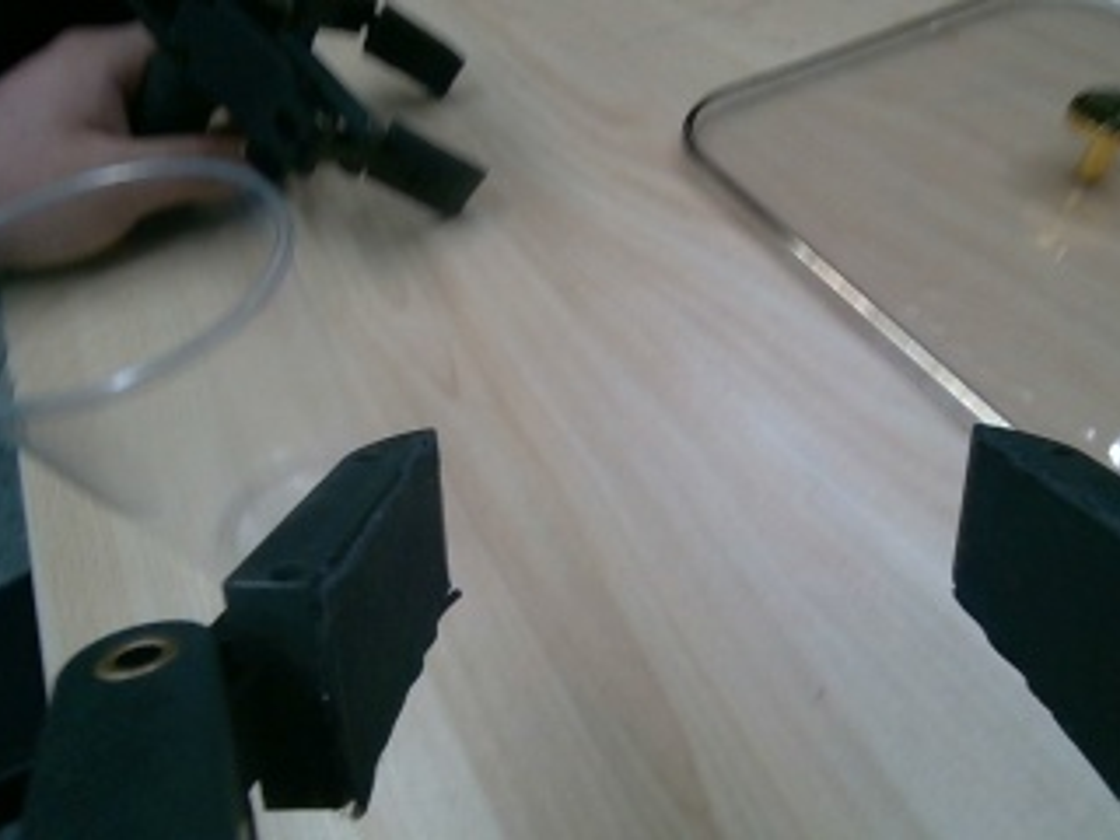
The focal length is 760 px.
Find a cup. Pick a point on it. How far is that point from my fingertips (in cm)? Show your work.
Where the fingertips would meet: at (696, 464), depth ~ 11.2 cm
Cup: at (68, 334), depth ~ 17.0 cm
Ahead = object depth - fingertip depth = 17.0 - 11.2 = 5.8 cm
Right of the fingertips ~ -13.6 cm
Down from the fingertips ~ -2.6 cm
Distance = sqrt(ahead**2 + right**2 + down**2) = sqrt(5.8**2 + (-13.6)**2 + (-2.6)**2) = 15.0 cm
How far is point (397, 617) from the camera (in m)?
0.082
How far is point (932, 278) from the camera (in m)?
0.262
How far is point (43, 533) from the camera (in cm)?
21.5
